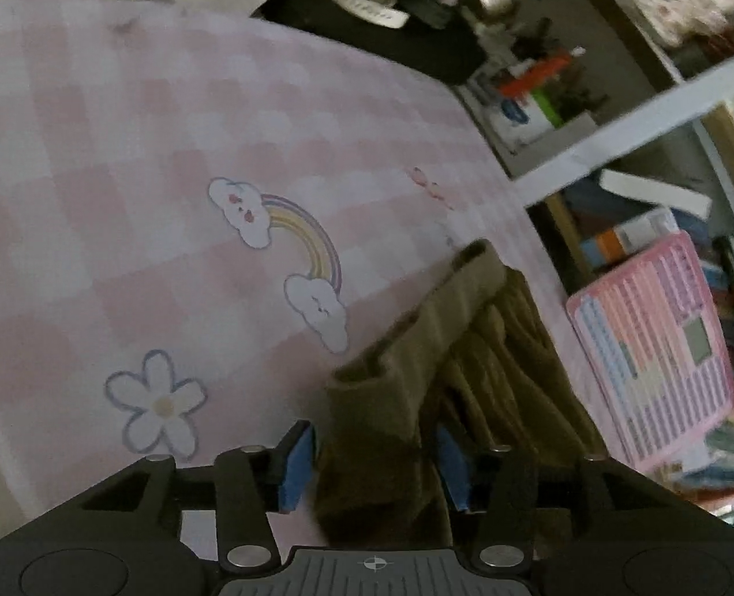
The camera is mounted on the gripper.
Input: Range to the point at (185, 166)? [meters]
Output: Around 0.221 meters
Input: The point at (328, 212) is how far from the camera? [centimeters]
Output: Around 29.3 centimeters
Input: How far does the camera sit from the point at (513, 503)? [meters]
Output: Around 0.072 meters
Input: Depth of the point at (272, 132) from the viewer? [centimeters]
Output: Around 29.7 centimeters
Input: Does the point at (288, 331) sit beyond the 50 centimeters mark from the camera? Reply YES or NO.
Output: NO
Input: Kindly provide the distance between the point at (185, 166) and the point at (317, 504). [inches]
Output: Around 7.4 inches
